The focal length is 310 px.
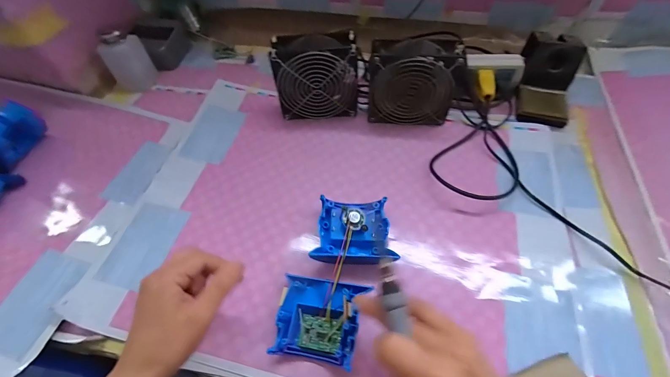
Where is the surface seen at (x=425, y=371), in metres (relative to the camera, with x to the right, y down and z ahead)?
(0.061, 0.123, 0.209)

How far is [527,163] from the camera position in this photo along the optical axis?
1.409 ft

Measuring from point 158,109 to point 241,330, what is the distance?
1.322 feet

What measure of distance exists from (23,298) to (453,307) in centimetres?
47.9

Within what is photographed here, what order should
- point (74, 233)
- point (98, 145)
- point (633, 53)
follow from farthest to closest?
point (633, 53) → point (98, 145) → point (74, 233)

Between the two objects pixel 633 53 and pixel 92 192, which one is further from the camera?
pixel 633 53

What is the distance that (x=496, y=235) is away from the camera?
0.38 metres

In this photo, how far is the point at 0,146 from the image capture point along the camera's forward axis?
0.43 m

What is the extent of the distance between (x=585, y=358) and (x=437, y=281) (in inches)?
5.86

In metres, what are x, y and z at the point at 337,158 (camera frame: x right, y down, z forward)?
(0.003, -0.044, 0.457)

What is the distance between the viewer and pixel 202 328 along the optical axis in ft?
0.83

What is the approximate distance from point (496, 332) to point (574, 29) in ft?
1.86

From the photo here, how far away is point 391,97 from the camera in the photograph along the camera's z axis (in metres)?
0.45

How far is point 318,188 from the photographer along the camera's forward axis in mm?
433

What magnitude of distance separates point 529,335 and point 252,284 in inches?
11.72

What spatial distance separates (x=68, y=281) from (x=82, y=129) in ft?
0.91

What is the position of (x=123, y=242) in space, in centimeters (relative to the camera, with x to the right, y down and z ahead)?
(-26.6, 6.8, 39.1)

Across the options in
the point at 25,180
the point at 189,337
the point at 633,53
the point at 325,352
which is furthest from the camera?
the point at 633,53

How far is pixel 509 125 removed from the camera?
0.47m

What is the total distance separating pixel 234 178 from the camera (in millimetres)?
439

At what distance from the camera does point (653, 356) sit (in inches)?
11.76

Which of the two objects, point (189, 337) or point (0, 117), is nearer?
point (189, 337)

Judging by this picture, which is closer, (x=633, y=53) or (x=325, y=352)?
(x=325, y=352)
